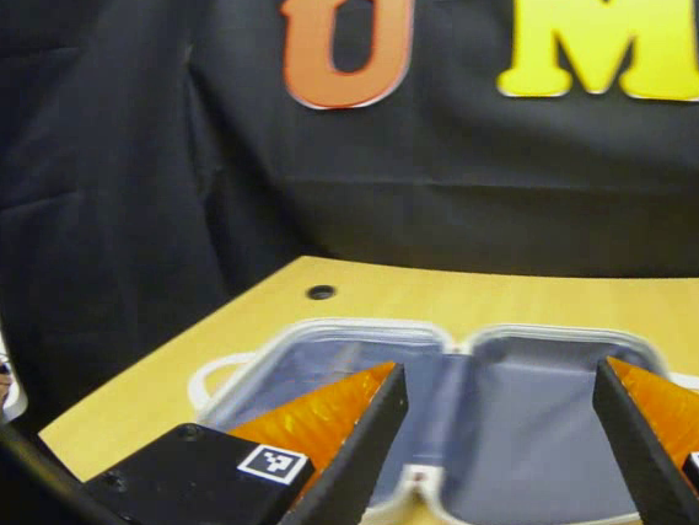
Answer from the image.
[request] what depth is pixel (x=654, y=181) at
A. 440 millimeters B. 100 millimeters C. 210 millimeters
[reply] A
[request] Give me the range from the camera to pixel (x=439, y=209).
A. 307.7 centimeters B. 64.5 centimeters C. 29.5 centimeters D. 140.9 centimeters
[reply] B
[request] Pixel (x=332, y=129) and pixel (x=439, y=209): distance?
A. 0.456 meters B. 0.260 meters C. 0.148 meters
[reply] B
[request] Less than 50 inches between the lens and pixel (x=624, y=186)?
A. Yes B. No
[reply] A
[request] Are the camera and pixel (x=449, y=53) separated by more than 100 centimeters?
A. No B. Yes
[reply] A
